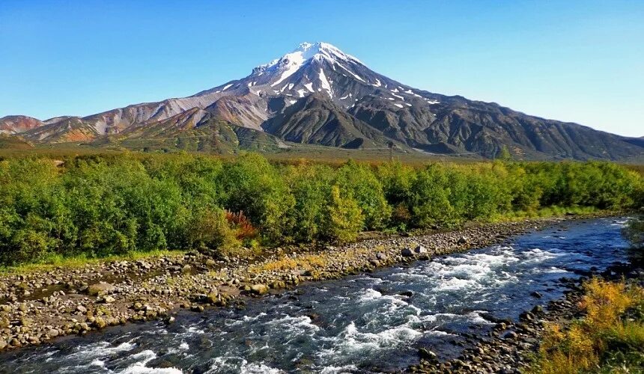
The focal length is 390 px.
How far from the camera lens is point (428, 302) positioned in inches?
908

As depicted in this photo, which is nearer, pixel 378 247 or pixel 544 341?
pixel 544 341

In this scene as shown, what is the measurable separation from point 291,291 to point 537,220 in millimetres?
44080

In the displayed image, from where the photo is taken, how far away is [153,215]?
32781 mm

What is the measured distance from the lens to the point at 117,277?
87.1 ft

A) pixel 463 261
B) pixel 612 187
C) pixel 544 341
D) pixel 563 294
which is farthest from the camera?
pixel 612 187

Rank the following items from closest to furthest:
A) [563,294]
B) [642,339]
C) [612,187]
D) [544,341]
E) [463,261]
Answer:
[642,339] < [544,341] < [563,294] < [463,261] < [612,187]

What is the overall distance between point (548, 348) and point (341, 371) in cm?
813

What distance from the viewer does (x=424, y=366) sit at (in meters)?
15.3

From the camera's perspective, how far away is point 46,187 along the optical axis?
30797mm

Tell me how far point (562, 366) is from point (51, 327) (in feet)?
69.7

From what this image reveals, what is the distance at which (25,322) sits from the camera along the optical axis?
1855cm

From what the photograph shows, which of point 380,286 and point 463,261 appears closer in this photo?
point 380,286

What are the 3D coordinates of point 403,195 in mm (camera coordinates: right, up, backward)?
(10211, -1082, -49312)

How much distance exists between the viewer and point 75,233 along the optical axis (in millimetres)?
29547

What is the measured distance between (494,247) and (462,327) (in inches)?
849

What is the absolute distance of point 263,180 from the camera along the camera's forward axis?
40.4m

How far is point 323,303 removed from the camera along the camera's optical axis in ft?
75.7

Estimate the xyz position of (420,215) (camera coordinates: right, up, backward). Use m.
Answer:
(11.87, -3.39, -47.31)

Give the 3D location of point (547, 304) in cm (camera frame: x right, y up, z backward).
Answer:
(1270, -661, -2214)

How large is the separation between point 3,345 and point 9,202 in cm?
1546

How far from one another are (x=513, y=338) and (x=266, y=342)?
11.1m
